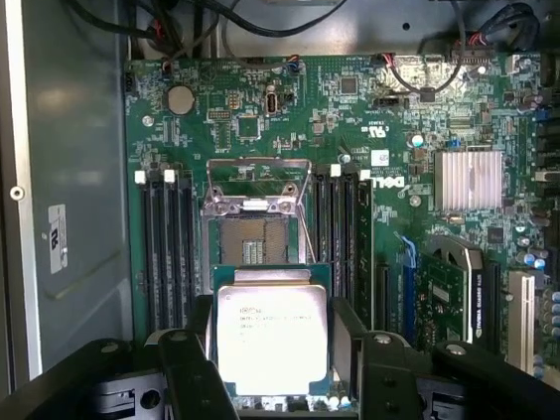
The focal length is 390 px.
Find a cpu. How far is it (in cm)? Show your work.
Location: (272, 334)
Endpoints: (269, 267), (269, 392)
Apparent size = 392 − 267 = 125 px
Real size ≈ 4.2 cm
Depth = focal length × real size ÷ apparent size = 390 × 4.2 ÷ 125 = 13.1 cm
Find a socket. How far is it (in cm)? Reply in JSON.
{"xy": [253, 234], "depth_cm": 28.5}
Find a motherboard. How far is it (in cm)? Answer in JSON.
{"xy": [222, 101], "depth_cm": 28.6}
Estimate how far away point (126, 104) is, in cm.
28.5
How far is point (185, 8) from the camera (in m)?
0.300
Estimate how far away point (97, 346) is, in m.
0.099
